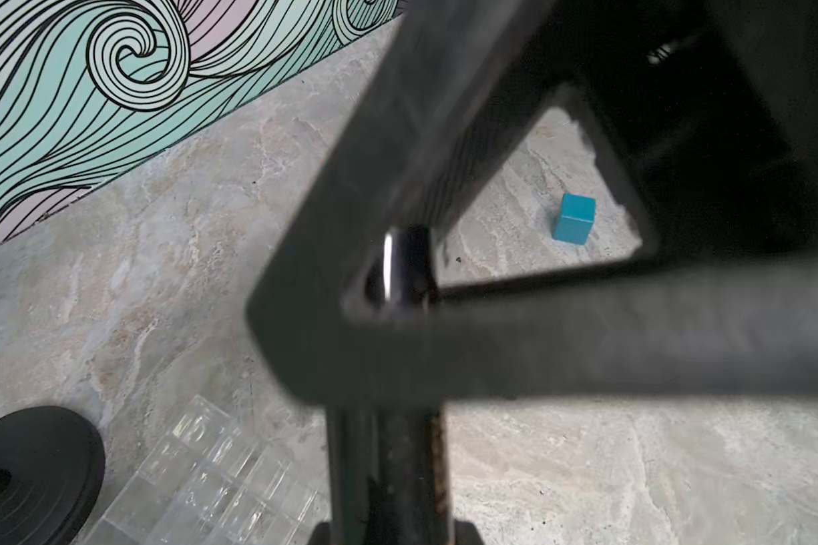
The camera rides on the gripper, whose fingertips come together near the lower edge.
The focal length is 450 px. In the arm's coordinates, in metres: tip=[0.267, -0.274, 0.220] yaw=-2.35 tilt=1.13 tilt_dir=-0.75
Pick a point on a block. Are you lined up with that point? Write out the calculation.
Block: pixel (573, 225)
Going straight down, the gripper lands at: (394, 543)
Offset right in the image ~ 0.154 m
Offset up in the image ~ 0.278 m
Image right, in the arm's axes = (cos(yaw), sin(yaw)) = (cos(-2.35), sin(-2.35)) = (-0.703, -0.711)
Image up, in the arm's axes = (-sin(yaw), cos(yaw)) = (0.711, -0.703)
Move = offset right * image right + offset up * image up = 0.154 * (-0.703, -0.711) + 0.278 * (0.711, -0.703) = (0.089, -0.305) m
Goal = tip + move = (0.267, -0.274) + (0.089, -0.305) = (0.356, -0.579) m
Length of the move = sqrt(0.089**2 + (-0.305)**2) = 0.318 m
Lined up (within 0.02 m)? 0.318 >= 0.02, so no
